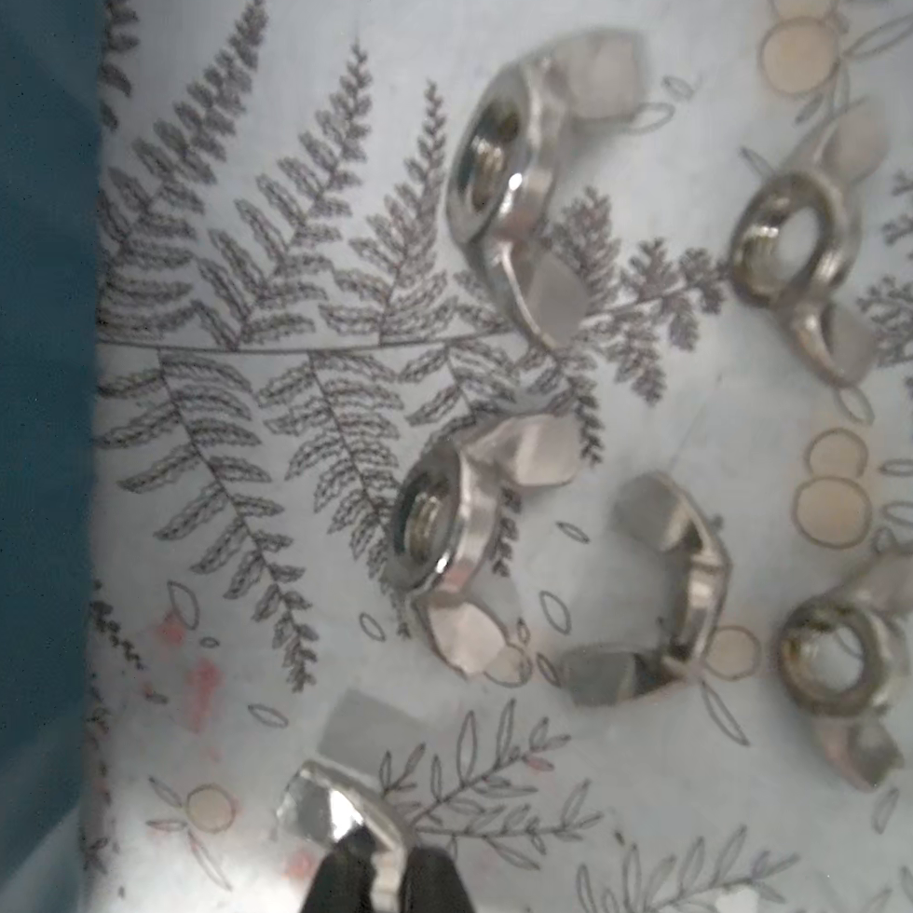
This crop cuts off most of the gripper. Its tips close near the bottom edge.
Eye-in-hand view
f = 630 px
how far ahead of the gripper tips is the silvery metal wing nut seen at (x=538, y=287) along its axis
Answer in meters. 0.027
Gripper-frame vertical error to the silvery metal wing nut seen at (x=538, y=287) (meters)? up 0.077
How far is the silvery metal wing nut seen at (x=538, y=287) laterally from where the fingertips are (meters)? right 0.020
